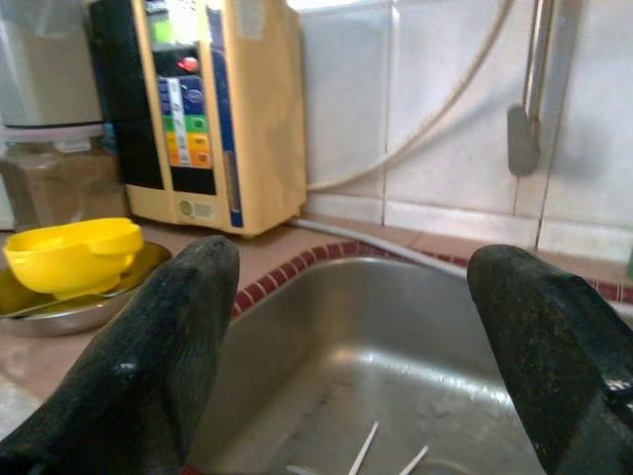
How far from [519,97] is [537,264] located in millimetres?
403

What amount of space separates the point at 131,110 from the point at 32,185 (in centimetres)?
14.0

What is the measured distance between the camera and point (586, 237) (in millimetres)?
420

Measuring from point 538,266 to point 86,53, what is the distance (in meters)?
0.566

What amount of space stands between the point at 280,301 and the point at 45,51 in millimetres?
388

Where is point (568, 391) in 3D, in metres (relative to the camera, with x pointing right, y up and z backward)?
(0.041, -0.025, -0.064)

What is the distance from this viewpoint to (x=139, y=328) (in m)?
0.061

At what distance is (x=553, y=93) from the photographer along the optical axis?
1.271 feet

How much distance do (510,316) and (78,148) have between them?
0.508 m

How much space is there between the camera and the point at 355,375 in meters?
0.471

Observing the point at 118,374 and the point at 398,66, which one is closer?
the point at 118,374

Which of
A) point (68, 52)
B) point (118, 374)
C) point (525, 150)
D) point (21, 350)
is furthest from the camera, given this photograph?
point (68, 52)

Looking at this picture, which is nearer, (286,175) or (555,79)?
(555,79)

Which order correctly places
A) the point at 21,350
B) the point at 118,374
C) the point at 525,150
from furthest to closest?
the point at 525,150
the point at 21,350
the point at 118,374

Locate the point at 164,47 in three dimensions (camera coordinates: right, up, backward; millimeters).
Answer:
(-161, 199, -422)

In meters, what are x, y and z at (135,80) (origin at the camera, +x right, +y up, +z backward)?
(-0.210, 0.179, -0.460)

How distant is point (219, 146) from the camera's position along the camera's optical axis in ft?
1.409

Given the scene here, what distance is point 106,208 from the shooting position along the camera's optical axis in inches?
19.88

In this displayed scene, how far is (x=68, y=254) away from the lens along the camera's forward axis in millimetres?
321

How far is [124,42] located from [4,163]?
200mm

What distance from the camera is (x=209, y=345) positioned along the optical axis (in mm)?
77

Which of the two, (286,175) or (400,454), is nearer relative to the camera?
(400,454)

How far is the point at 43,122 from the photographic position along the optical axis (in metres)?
0.456
